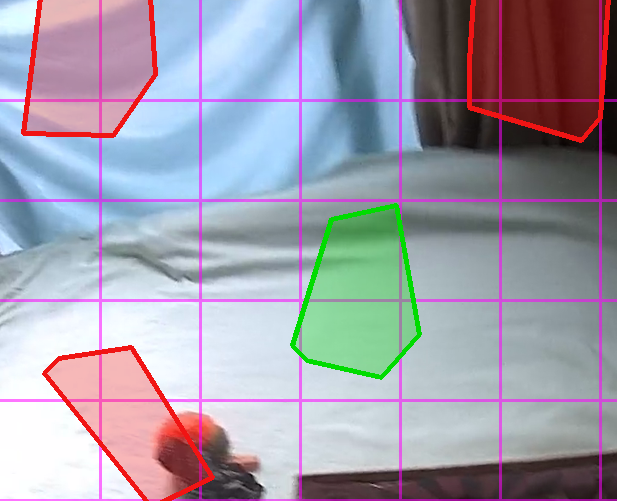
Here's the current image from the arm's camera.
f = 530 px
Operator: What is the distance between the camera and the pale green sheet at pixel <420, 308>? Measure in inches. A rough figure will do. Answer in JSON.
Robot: {"estimate_in": 24}
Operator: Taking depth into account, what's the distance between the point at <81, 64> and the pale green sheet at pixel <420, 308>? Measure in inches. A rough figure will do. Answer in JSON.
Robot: {"estimate_in": 36}
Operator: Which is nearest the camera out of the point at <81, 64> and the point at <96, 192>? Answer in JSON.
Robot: {"estimate": "point at <81, 64>"}
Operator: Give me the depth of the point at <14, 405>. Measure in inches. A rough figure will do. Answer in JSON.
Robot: {"estimate_in": 28}
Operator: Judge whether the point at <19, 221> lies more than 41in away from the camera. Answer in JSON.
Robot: {"estimate": true}
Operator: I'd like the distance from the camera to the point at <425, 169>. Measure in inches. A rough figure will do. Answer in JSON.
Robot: {"estimate_in": 31}
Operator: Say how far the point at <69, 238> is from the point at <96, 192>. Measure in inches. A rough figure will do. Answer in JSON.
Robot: {"estimate_in": 9}
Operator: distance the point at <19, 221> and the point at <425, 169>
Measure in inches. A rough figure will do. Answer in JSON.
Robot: {"estimate_in": 43}
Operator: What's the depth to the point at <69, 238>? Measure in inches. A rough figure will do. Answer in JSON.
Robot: {"estimate_in": 41}
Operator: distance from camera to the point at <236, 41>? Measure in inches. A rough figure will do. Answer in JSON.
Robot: {"estimate_in": 39}
